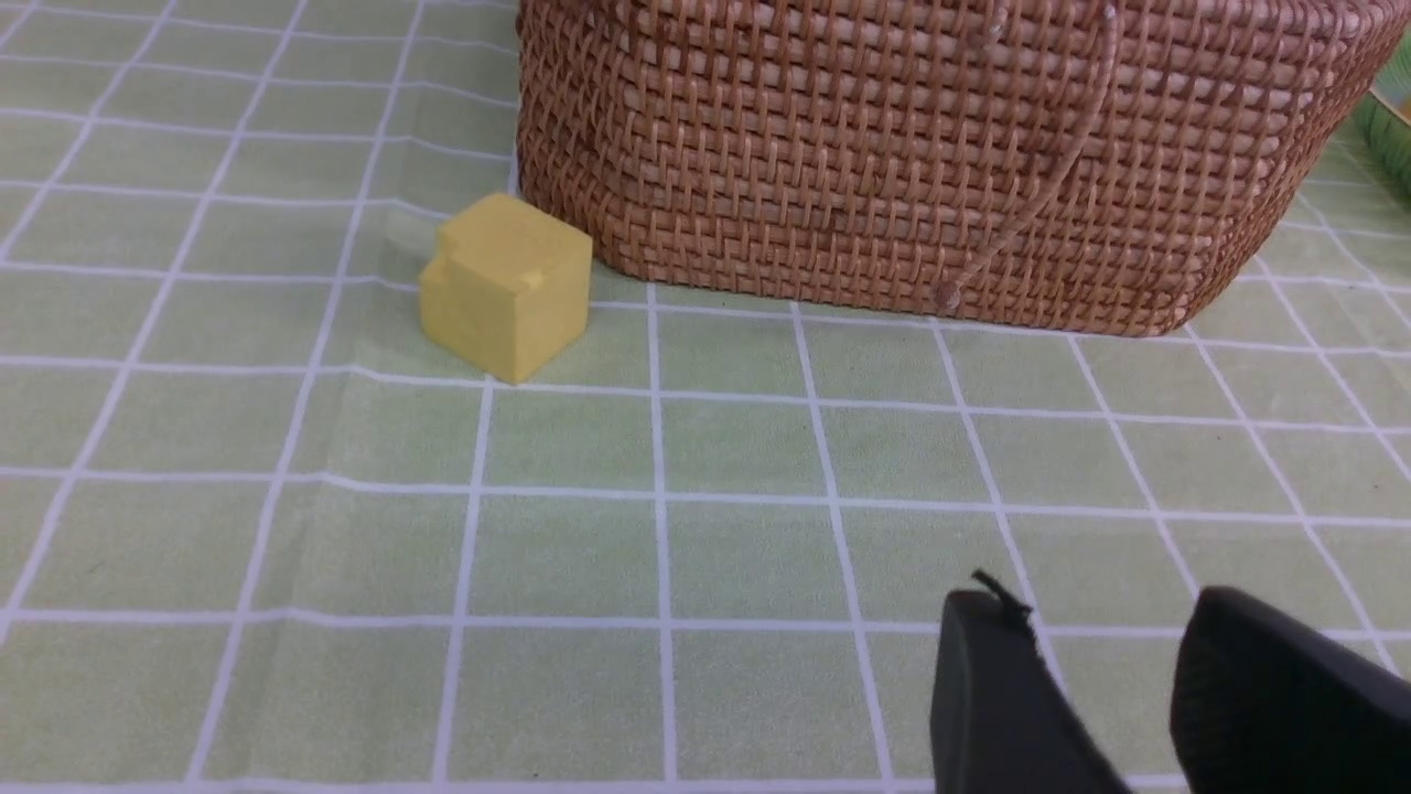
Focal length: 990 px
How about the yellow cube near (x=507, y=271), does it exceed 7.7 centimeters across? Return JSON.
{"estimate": false}
